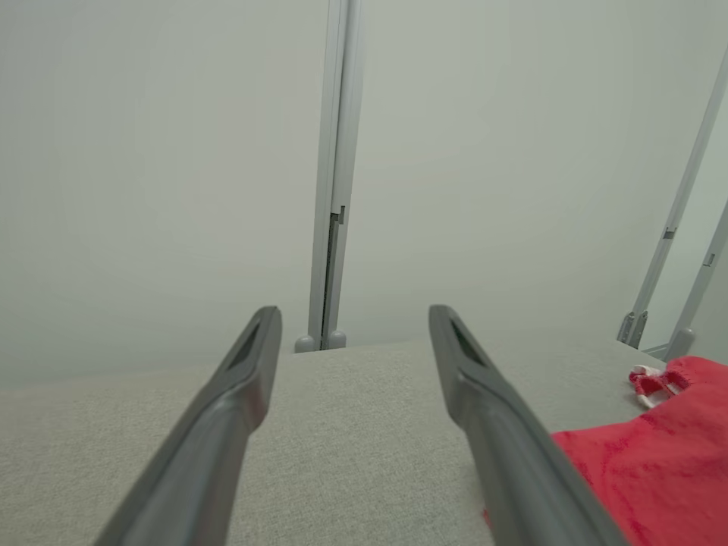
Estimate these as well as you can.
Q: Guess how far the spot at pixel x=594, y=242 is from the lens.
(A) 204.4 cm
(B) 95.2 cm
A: (B) 95.2 cm
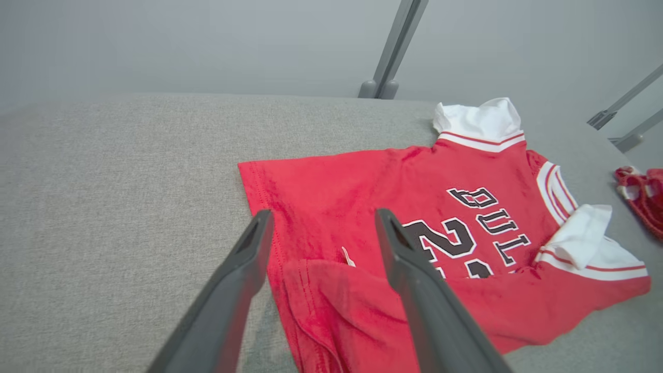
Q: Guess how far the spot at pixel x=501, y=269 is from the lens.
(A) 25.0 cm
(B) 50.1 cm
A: (A) 25.0 cm
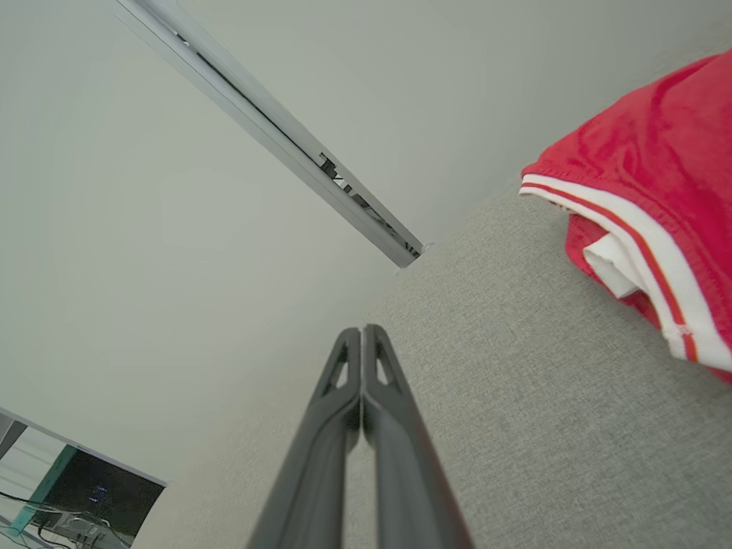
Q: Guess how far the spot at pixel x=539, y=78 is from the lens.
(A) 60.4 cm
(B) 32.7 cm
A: (A) 60.4 cm
